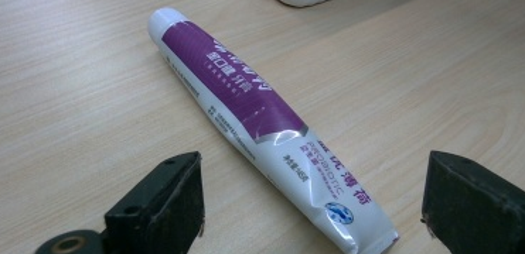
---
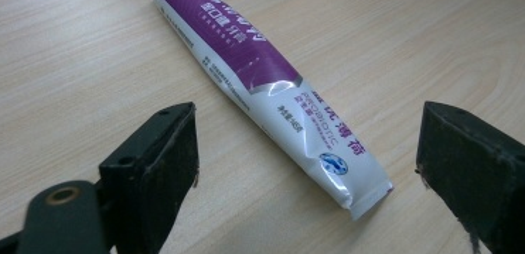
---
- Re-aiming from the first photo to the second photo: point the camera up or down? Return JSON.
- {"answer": "down"}
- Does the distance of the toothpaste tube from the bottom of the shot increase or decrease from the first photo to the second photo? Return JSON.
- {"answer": "increase"}
